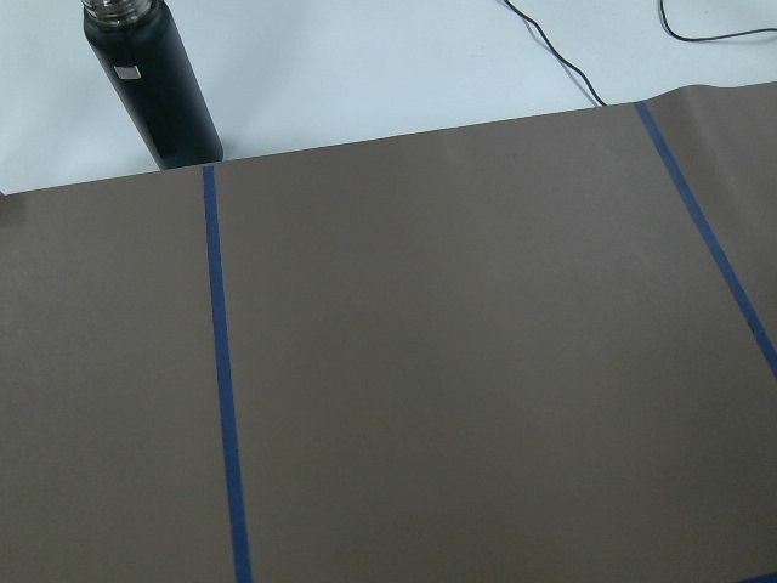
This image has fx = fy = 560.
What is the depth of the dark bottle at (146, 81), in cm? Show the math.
Physical size ≈ 6.7 cm
Opposite edges: (118, 93), (190, 65)
Size in pixels = √((190 - 118)² + (93 - 65)²) = 77 px
Distance from the camera = focal length · physical size / size in pixels = 560 · 6.7 / 77 = 48.7 cm
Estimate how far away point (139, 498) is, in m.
0.38
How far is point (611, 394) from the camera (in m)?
0.41
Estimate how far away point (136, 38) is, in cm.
45.8
